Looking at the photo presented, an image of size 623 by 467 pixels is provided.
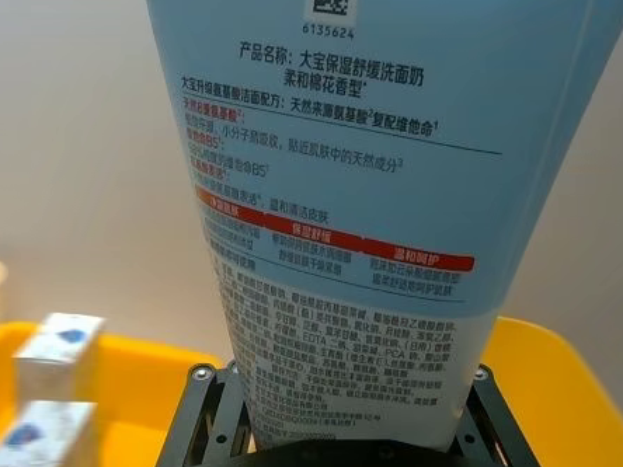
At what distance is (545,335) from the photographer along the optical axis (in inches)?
16.86

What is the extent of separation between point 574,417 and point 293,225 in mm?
361

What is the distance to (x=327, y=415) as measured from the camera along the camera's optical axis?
12.0 cm

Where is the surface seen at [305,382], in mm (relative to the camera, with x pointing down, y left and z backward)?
(31, 1, -114)

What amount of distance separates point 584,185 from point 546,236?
0.049m

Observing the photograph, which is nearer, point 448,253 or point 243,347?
point 448,253

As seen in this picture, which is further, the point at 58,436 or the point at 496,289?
the point at 58,436

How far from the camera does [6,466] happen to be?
254mm

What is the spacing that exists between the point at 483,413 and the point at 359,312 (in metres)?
0.064

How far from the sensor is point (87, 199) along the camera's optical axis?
1.643ft

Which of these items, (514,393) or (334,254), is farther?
(514,393)

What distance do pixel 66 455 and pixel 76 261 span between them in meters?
0.288

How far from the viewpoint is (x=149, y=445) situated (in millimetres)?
422

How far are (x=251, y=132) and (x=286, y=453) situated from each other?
0.072 meters

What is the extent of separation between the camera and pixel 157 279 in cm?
51.7

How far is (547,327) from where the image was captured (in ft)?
1.555

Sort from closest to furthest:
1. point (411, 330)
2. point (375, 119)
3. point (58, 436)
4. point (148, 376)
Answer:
point (375, 119) < point (411, 330) < point (58, 436) < point (148, 376)

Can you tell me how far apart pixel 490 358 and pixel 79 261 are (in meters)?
0.380

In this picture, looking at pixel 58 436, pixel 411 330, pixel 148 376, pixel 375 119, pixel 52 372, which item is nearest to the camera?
pixel 375 119

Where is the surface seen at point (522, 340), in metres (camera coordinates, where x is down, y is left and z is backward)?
(0.084, -0.166, -0.438)

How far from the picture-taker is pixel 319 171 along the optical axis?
0.087 m

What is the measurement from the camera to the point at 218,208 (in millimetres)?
101

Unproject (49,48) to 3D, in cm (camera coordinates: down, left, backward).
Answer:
(-15.8, 22.3, -45.9)
